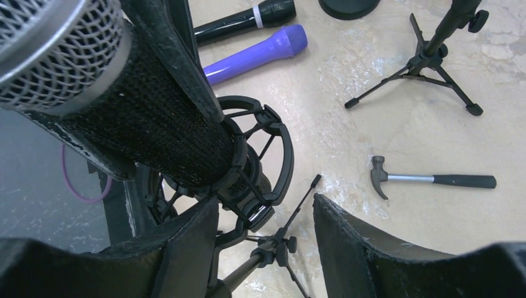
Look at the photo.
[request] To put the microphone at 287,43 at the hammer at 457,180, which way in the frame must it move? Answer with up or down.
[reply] Down
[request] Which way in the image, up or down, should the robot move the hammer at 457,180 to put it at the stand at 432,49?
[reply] Up
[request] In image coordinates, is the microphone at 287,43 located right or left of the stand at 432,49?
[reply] Left
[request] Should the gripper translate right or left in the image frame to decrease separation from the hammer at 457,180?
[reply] Right
